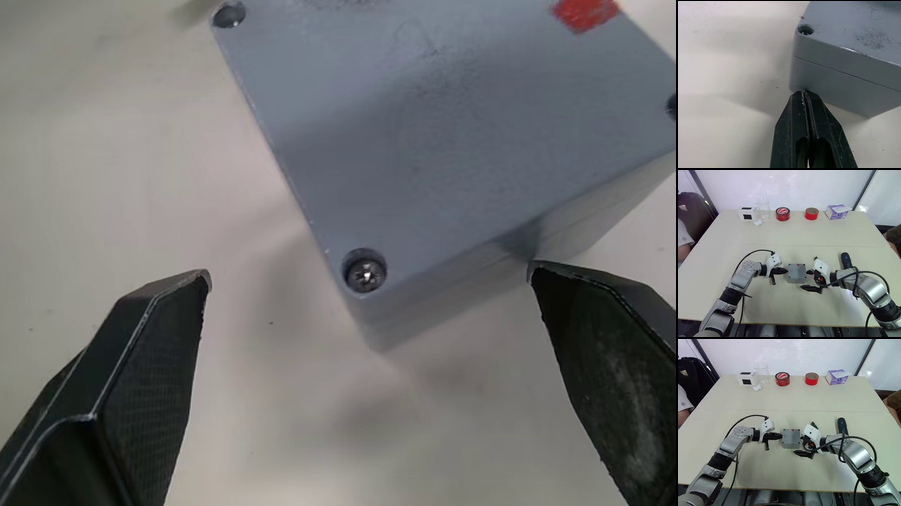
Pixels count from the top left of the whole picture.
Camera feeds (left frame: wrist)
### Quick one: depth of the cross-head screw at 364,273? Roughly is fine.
It's about 0.08 m away.

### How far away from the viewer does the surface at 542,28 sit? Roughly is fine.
The depth is 0.09 m.

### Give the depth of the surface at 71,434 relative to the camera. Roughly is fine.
0.06 m or so.

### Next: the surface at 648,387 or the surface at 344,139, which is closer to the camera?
Looks like the surface at 648,387.

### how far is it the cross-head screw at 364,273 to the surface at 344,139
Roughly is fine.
0.03 m

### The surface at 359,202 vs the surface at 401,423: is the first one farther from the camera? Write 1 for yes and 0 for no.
0

